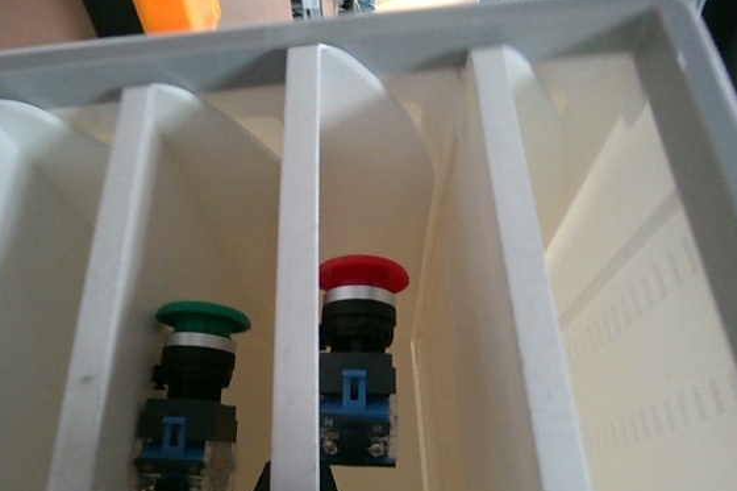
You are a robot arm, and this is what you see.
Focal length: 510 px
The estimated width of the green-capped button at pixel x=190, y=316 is 0.013 metres.
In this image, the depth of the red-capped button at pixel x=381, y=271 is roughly 0.193 metres.
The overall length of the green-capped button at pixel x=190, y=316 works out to 0.036 metres.
